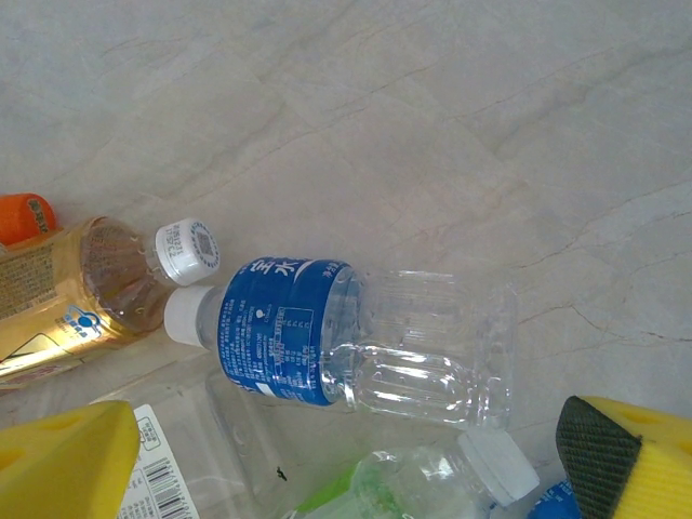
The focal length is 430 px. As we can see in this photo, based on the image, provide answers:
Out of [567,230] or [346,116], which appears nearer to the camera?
[567,230]

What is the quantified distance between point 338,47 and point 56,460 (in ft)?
0.77

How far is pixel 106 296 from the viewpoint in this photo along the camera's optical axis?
18.9cm

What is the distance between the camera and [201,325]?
0.20 meters

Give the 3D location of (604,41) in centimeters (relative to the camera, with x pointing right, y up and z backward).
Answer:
(13.5, 11.2, -21.5)

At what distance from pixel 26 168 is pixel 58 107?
44 millimetres

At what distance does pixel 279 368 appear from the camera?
0.17 meters

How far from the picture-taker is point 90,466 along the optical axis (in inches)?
3.03

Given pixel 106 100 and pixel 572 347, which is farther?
pixel 106 100

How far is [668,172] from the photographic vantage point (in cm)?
20.4

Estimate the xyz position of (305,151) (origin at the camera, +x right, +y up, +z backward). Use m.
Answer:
(-0.020, 0.061, -0.238)

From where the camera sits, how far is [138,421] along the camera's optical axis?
7.24 inches

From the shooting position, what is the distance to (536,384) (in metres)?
0.21

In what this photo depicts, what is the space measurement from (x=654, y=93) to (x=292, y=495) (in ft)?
0.90

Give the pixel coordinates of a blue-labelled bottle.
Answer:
(346, 341)

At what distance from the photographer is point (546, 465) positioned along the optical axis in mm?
202

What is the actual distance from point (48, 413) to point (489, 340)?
0.26 metres

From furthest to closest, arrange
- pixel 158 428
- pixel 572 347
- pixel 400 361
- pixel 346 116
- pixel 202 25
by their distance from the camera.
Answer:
pixel 202 25, pixel 346 116, pixel 572 347, pixel 158 428, pixel 400 361
